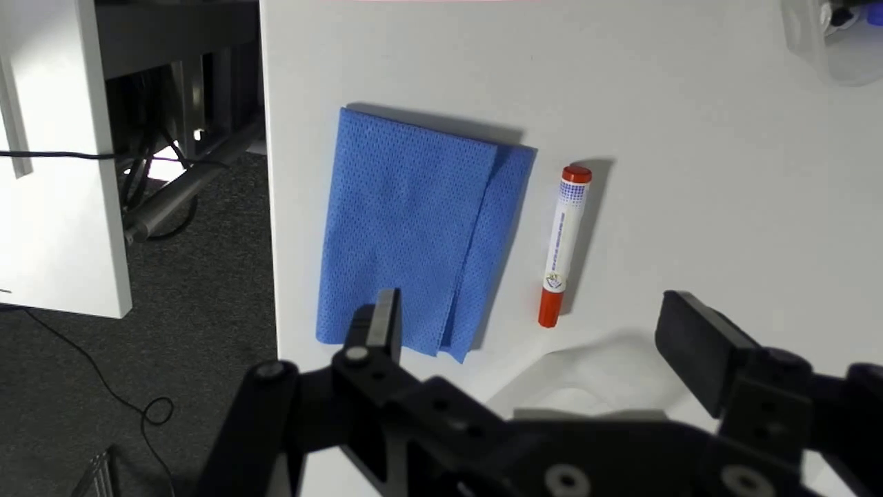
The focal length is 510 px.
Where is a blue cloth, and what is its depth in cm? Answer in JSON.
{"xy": [428, 185], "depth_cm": 34.7}
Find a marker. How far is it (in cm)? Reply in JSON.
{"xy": [574, 174], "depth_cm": 34.0}
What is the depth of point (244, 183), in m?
1.335
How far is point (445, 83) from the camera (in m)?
0.326
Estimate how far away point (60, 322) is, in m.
1.552
